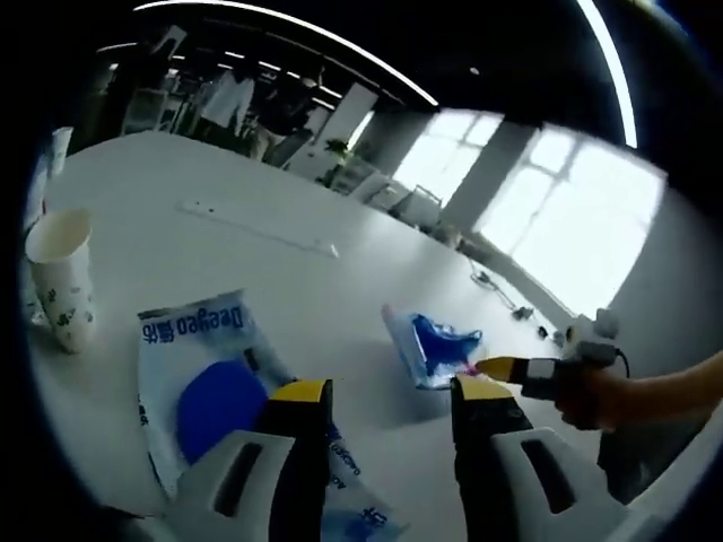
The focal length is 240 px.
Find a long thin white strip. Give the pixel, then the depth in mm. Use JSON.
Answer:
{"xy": [260, 230], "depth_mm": 346}

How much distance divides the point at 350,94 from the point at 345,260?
5596mm

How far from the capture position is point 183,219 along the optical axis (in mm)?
244

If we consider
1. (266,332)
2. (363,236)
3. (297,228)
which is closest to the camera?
(266,332)

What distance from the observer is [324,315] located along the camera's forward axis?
0.270m

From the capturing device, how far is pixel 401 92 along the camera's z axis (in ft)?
13.125

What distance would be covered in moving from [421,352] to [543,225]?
2515mm

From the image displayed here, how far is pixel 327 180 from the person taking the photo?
3.074m

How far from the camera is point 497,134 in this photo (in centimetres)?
256.8

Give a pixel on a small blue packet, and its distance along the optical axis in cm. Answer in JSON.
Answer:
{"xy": [434, 343], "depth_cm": 23.8}

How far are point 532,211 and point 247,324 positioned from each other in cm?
271.4

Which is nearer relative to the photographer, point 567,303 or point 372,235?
point 372,235

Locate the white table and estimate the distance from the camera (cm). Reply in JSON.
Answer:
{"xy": [226, 181], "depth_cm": 43.2}

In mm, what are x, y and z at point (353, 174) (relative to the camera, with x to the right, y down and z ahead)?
(-406, -1360, 2921)

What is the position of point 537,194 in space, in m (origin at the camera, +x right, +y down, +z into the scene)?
(1.673, -0.912, 2.119)

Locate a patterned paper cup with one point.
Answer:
(63, 277)

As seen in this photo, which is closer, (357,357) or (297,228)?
(357,357)

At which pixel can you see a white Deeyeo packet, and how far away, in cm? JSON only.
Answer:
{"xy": [210, 384], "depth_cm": 11.6}

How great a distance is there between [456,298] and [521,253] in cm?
203.2

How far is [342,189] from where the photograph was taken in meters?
2.975

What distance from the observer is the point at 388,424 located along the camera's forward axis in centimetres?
18.3

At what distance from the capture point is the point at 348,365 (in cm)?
22.4
